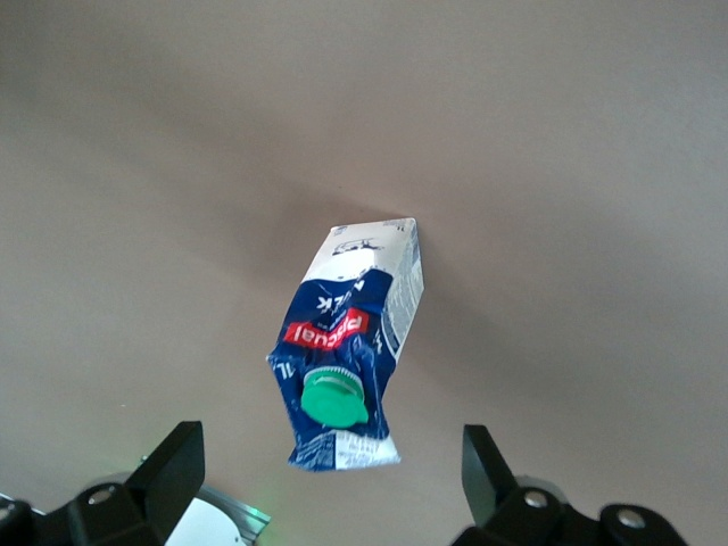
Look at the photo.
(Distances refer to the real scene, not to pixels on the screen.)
Please determine how far apart the point at column 134, row 181 and the point at column 413, row 521 are.
about 51.4 centimetres
What margin of depth does the point at column 413, row 521 have over the point at column 458, row 200?
about 20.6 centimetres
Could you work out the distance between the point at column 156, row 115 and the point at column 396, row 523?
about 54.7 centimetres
